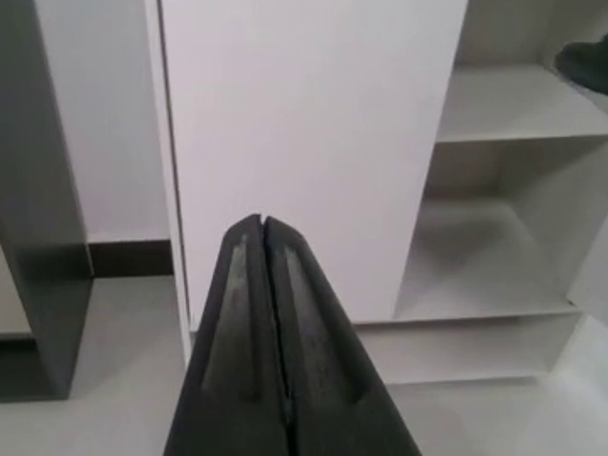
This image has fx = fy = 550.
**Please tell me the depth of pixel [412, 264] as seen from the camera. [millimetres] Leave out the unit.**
669

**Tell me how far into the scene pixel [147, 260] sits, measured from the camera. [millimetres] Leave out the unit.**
807

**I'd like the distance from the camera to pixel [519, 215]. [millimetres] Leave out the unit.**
729

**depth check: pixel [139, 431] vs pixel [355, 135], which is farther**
pixel [139, 431]

